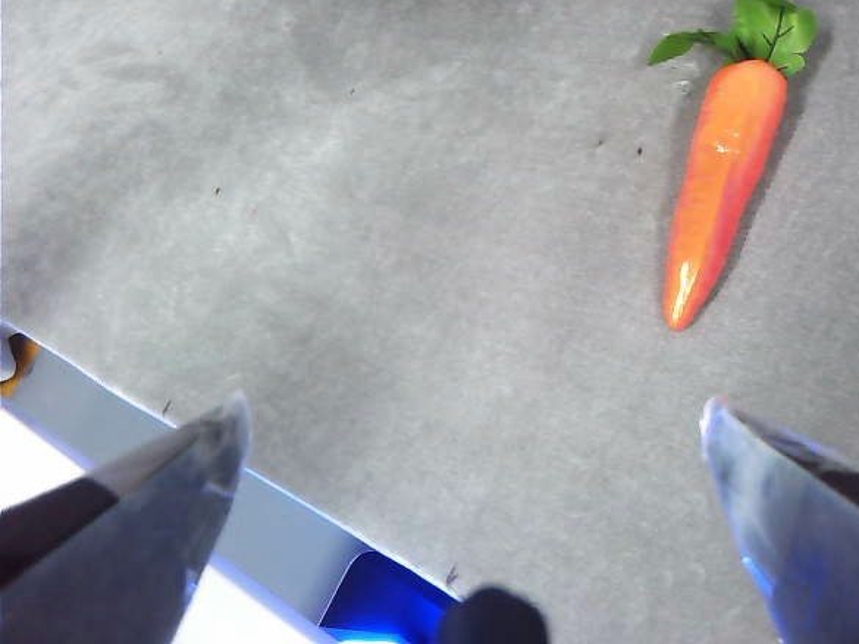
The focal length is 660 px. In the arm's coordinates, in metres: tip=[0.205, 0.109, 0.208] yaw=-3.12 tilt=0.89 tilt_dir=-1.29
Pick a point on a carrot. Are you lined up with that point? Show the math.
Carrot: at (718, 189)
Where the gripper would land, going straight down: (608, 539)
Offset right in the image ~ 0.070 m
Offset up in the image ~ 0.153 m
Image right, in the arm's axes = (cos(yaw), sin(yaw)) = (cos(-3.12), sin(-3.12)) = (-1.000, -0.022)
Image up, in the arm's axes = (-sin(yaw), cos(yaw)) = (0.022, -1.000)
Move = offset right * image right + offset up * image up = 0.070 * (-1.000, -0.022) + 0.153 * (0.022, -1.000) = (-0.067, -0.155) m
Target = tip + move = (0.205, 0.109) + (-0.067, -0.155) = (0.138, -0.046) m
Length of the move = sqrt((-0.067)**2 + (-0.155)**2) = 0.169 m
Lined up (within 0.02 m)? 0.169 >= 0.02, so no
